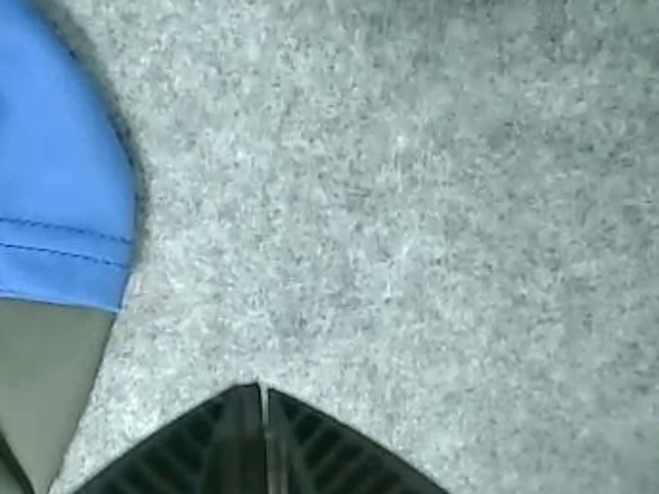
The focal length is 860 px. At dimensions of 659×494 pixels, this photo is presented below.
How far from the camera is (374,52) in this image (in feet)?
0.66

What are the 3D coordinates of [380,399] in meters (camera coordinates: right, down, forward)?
(0.013, 0.040, 0.228)

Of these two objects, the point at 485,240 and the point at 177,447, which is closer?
the point at 177,447

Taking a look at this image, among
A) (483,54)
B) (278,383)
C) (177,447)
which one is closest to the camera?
(177,447)

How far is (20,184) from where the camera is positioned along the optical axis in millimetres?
197

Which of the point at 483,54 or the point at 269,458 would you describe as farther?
the point at 483,54

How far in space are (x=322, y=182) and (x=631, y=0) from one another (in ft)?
0.27

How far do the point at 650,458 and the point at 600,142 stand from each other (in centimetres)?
8.9

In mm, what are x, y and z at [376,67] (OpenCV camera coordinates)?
(11, -42, 203)

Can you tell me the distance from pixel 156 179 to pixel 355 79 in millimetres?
54

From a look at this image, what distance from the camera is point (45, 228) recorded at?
200 mm

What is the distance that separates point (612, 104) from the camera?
8.14 inches

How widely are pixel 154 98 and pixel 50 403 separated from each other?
0.268 feet

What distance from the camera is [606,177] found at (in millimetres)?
212

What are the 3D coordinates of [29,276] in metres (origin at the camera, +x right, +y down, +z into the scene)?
(-0.070, 0.007, 0.202)

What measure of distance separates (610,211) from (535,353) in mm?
41

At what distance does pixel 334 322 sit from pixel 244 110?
0.192ft

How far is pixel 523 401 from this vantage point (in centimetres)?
22.9

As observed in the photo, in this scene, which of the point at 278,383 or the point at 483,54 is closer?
the point at 483,54

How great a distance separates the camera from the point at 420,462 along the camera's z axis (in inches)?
9.18

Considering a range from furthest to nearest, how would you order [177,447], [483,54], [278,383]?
[278,383] > [483,54] > [177,447]

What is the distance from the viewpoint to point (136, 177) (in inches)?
8.23

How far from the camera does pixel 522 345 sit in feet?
0.74
